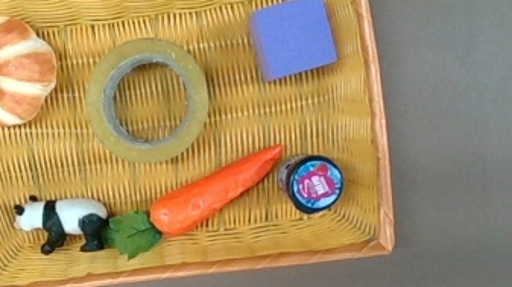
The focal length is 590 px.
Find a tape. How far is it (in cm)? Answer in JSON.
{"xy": [137, 53], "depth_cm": 52.0}
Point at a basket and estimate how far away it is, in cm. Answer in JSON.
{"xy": [192, 0], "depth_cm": 54.9}
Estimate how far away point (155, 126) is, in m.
0.579
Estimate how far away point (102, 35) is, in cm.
56.8
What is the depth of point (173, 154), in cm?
53.8
